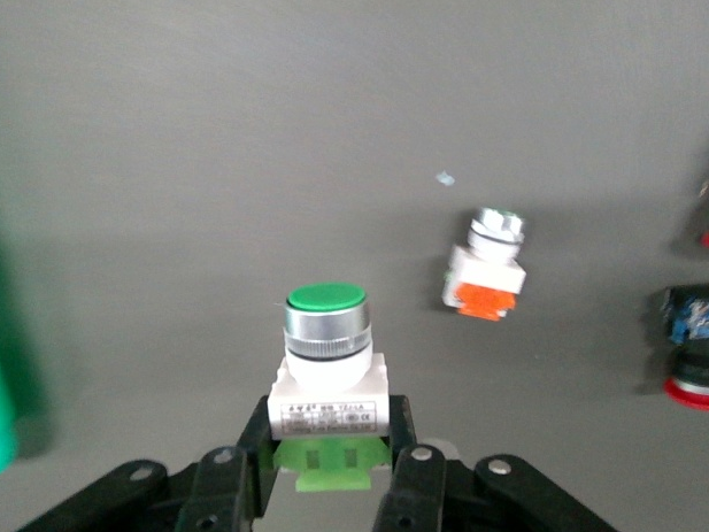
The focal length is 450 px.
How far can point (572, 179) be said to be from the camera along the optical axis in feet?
0.87

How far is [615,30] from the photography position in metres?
0.24

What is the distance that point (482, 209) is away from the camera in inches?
10.80

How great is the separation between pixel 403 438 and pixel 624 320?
0.24 meters

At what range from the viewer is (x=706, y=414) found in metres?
0.31

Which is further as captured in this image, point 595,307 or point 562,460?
point 562,460

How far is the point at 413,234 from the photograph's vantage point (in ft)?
0.92

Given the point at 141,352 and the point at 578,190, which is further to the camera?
the point at 141,352

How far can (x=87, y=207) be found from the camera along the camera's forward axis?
283 mm

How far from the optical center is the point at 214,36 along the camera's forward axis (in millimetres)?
249

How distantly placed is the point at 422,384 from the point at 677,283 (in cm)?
18.1

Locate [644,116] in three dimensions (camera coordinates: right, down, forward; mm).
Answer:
(168, -86, 253)

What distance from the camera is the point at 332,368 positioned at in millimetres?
136

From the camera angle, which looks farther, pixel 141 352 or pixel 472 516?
pixel 141 352

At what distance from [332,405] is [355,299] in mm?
33

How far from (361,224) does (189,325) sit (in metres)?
0.14

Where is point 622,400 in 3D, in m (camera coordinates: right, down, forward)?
(0.193, 0.097, 0.313)
